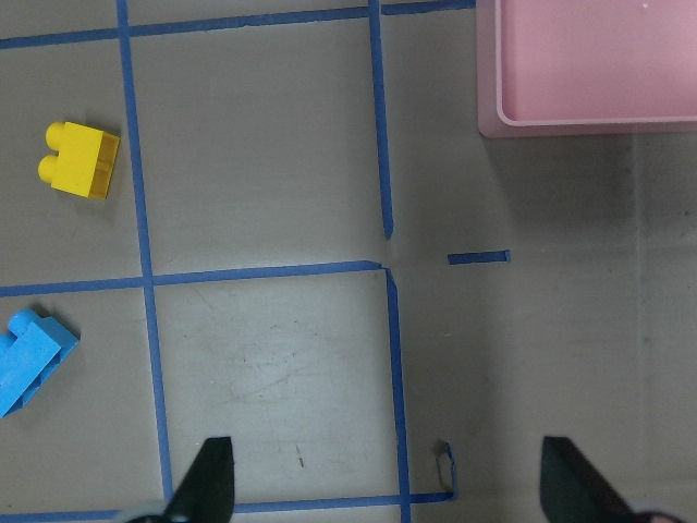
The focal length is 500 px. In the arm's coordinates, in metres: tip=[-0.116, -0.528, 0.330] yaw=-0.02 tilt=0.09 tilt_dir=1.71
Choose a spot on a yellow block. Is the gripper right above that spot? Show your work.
Yellow block: at (81, 169)
Where the gripper would land: (372, 313)
Offset right in the image ~ -0.262 m
Offset up in the image ~ 0.143 m
Image right, in the arm's axes = (cos(yaw), sin(yaw)) = (cos(-0.02), sin(-0.02)) = (1.000, -0.020)
Image up, in the arm's axes = (-sin(yaw), cos(yaw)) = (0.020, 1.000)
Move = offset right * image right + offset up * image up = -0.262 * (1.000, -0.020) + 0.143 * (0.020, 1.000) = (-0.259, 0.148) m
Goal = tip + move = (-0.116, -0.528) + (-0.259, 0.148) = (-0.375, -0.380) m
Distance to move = sqrt((-0.259)**2 + 0.148**2) = 0.298 m
Lined up (within 0.02 m)? 0.298 >= 0.02, so no
